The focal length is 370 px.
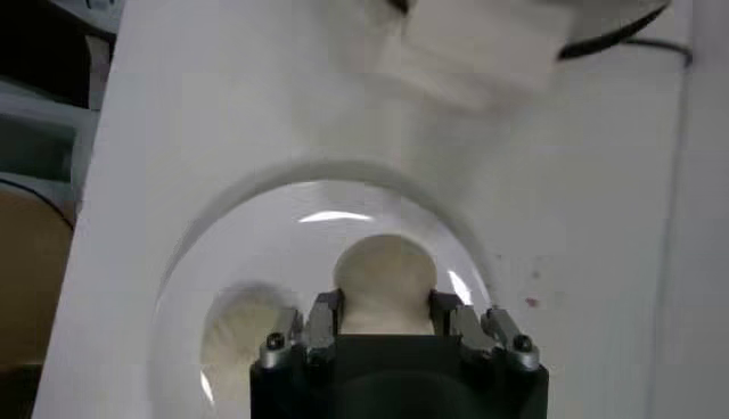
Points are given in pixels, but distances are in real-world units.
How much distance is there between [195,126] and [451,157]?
25.3cm

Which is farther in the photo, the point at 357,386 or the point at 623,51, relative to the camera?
the point at 623,51

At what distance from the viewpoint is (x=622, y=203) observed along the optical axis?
1.345 feet

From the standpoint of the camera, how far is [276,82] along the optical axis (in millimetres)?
362

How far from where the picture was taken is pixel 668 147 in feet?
1.37

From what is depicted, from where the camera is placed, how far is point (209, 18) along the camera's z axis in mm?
356

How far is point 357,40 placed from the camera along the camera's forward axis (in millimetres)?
373

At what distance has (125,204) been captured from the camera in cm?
34.0

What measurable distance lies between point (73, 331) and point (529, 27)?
421mm

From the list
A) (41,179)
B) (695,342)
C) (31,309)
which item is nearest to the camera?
(695,342)

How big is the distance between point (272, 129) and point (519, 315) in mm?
317

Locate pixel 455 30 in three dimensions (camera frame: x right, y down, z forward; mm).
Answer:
(42, -87, 179)

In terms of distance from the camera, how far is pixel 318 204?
1.137 ft

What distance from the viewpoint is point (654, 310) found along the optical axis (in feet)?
1.35

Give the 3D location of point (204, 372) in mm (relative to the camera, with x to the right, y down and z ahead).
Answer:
(-148, 146, 335)

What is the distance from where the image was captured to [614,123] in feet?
1.35

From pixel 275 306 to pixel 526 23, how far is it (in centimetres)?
28.8

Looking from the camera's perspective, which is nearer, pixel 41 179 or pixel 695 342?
pixel 695 342

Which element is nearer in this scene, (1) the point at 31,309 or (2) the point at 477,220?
(2) the point at 477,220

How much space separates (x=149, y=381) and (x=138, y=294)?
0.08m

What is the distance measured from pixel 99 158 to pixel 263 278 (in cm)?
18.5

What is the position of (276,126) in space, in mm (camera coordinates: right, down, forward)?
(-90, -81, 361)

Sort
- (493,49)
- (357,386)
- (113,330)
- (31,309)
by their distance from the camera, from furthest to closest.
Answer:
1. (31,309)
2. (113,330)
3. (493,49)
4. (357,386)
